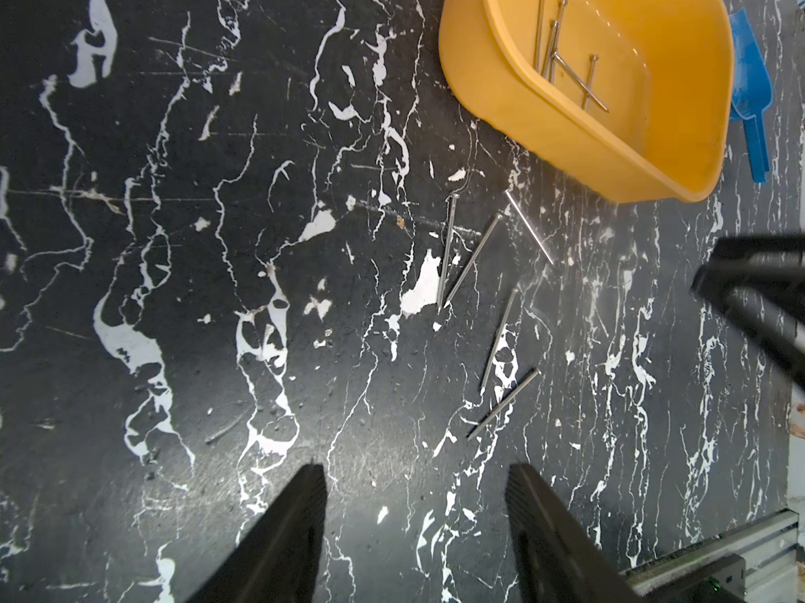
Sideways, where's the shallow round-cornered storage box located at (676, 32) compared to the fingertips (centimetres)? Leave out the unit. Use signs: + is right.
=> +21.6
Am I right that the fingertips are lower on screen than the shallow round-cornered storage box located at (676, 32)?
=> yes
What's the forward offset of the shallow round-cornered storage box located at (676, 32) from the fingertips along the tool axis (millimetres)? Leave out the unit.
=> 287
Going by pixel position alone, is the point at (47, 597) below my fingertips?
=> yes
